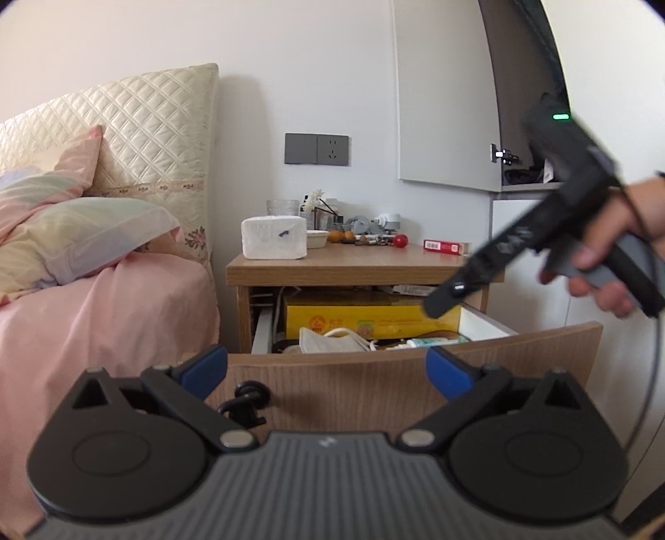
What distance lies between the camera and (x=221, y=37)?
693 mm

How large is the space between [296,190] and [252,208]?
13.0 centimetres

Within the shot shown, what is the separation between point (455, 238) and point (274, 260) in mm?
660

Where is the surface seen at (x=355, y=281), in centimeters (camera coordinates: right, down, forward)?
(3.3, 0.7, 40.4)

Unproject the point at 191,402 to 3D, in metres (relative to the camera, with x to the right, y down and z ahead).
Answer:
(-0.037, 0.034, 0.072)

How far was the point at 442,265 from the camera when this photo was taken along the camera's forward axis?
42.4 centimetres

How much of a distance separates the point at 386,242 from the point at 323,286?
0.26 meters

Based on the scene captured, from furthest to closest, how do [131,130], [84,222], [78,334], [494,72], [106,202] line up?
1. [494,72]
2. [131,130]
3. [106,202]
4. [84,222]
5. [78,334]

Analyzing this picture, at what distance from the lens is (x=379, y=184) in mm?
842

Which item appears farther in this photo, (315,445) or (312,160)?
(312,160)

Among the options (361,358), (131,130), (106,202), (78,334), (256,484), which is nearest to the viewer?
(256,484)

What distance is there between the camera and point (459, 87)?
2.515 ft

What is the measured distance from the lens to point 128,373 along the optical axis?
0.28 meters

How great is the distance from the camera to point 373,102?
0.79 metres

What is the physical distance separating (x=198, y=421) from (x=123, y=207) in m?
0.53

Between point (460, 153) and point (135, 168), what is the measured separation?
35.76 inches

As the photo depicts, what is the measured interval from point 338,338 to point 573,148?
351mm

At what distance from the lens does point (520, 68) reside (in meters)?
0.72

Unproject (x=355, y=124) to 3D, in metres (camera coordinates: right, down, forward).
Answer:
(0.074, -0.431, 0.800)

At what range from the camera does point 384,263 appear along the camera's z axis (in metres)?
0.42

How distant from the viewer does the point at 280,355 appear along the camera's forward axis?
8.00 inches

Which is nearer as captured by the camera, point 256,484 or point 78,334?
point 256,484

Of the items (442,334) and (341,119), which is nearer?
(442,334)
